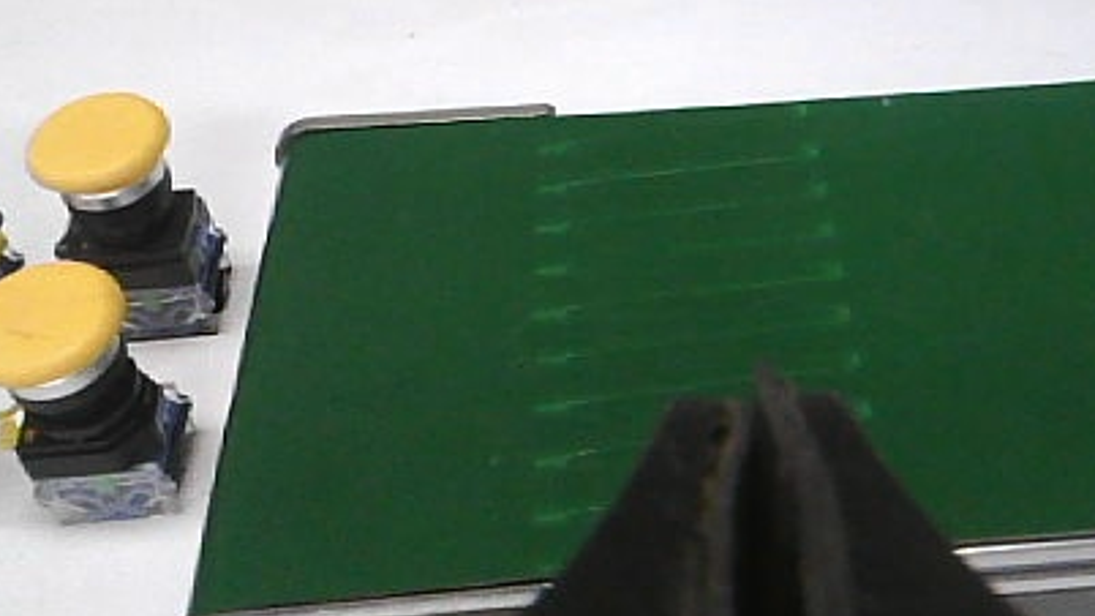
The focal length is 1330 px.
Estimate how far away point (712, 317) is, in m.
0.340
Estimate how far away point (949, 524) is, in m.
0.299
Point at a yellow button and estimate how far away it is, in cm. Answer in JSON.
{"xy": [102, 143], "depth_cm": 37.5}
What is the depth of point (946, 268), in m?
0.352
